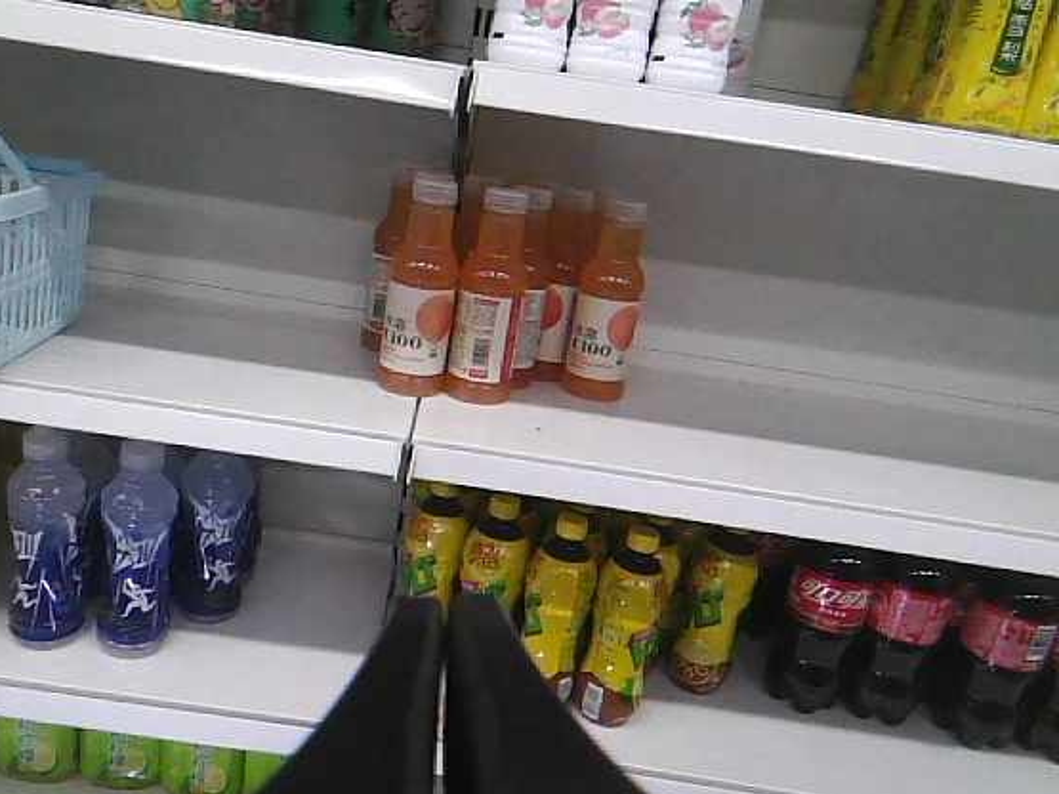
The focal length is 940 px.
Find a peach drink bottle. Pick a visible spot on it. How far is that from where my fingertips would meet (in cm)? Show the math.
Where the fingertips would meet: pixel (445, 664), depth: about 12.0 cm
Peach drink bottle: pixel (489, 296), depth: about 86.0 cm
Ahead = object depth - fingertip depth = 86.0 - 12.0 = 74.0 cm
Right of the fingertips: about 4.1 cm
Down from the fingertips: about -15.0 cm
Distance = sqrt(ahead^2 + right^2 + down^2) = sqrt(74.0^2 + 4.1^2 + (-15.0)^2) = 75.6 cm
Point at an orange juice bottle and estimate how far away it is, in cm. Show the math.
Pixel: (611, 277)
Edges: (589, 398), (629, 200)
Apparent span = sqrt((629 - 589)^2 + (398 - 200)^2) = 202 px
True span: about 19.7 cm
Distance from the camera = focal length * true span / apparent span = 940 * 19.7 / 202 = 91.7 cm
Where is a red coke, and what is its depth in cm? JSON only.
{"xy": [836, 577], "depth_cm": 96.0}
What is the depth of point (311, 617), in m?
1.054
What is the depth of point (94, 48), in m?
0.680
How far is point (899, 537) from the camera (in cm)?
79.1
